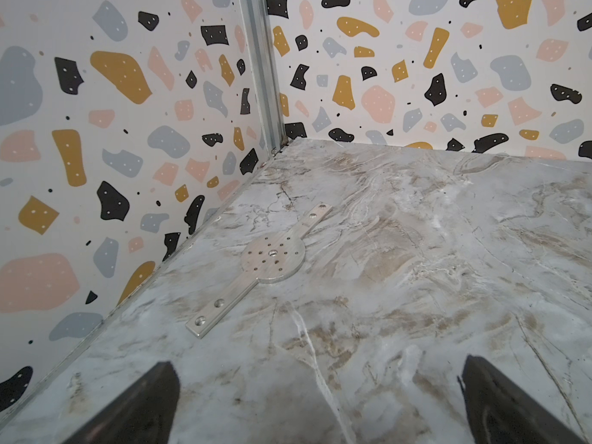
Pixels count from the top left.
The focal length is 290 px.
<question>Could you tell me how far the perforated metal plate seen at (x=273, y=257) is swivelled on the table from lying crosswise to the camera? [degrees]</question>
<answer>54</answer>
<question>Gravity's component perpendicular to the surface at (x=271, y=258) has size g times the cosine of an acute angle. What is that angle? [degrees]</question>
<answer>1</answer>
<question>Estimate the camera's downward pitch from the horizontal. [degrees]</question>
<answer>37</answer>
